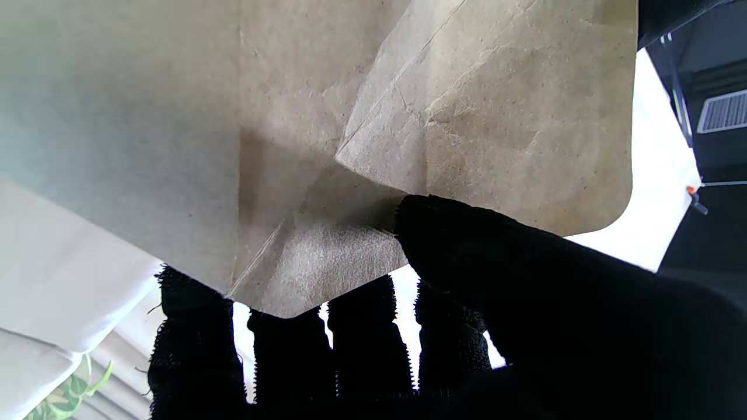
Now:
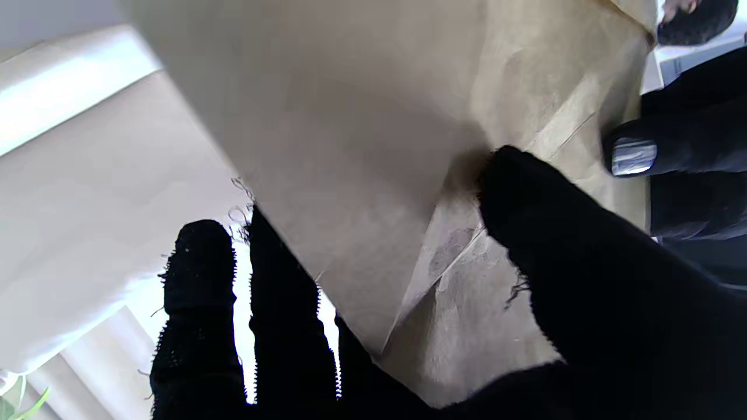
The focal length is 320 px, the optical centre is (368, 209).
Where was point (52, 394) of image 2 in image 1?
[116, 366]
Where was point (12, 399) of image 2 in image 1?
[82, 375]
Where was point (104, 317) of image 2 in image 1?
[144, 293]
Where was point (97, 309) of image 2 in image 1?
[136, 286]
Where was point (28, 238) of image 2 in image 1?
[56, 231]
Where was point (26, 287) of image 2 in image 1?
[66, 276]
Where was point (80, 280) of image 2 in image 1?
[114, 262]
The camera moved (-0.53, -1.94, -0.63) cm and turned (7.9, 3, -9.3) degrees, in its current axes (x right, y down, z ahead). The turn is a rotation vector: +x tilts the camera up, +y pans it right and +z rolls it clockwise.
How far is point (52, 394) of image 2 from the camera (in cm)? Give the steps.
In image 1: (116, 366)
Lens distortion: too large to triangulate
Depth ≈ 35.9 cm
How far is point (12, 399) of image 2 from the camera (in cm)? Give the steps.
In image 1: (82, 375)
Lens distortion: too large to triangulate
Depth ≈ 34.2 cm
